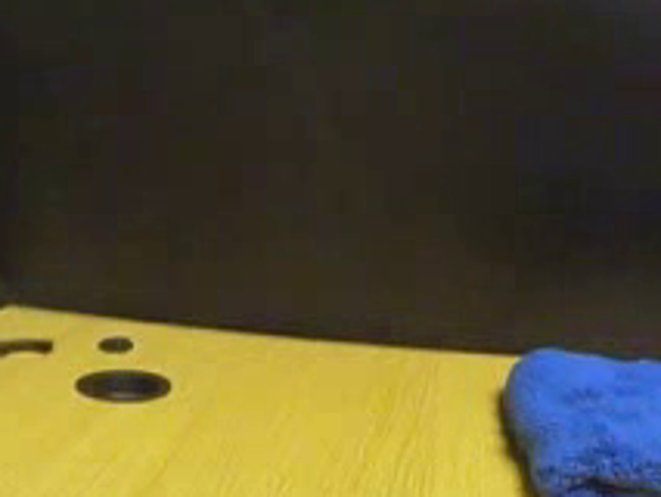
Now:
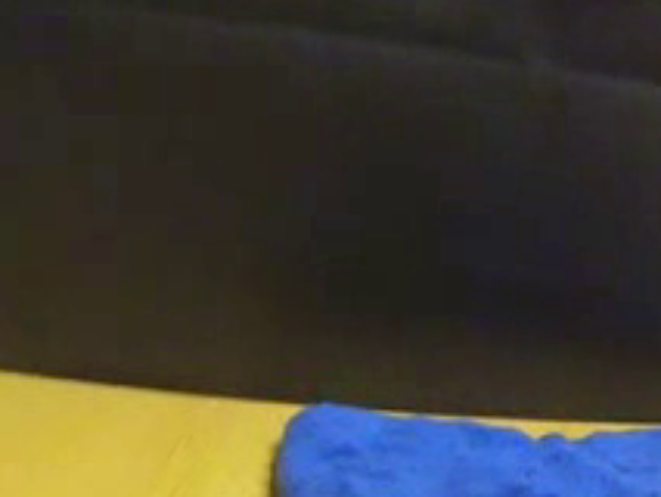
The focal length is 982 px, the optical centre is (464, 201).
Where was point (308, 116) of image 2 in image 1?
[539, 53]
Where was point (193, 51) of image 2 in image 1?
out of view
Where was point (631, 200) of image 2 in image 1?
out of view
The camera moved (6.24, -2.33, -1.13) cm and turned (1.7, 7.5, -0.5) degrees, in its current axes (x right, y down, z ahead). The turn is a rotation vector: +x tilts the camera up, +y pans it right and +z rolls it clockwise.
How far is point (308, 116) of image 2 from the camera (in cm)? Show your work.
In image 1: (539, 53)
Lens distortion: too large to triangulate
Depth by eye ~ 57.0 cm
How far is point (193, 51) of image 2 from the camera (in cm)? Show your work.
In image 1: out of view, so can't triangulate
Depth by eye ~ 54.8 cm
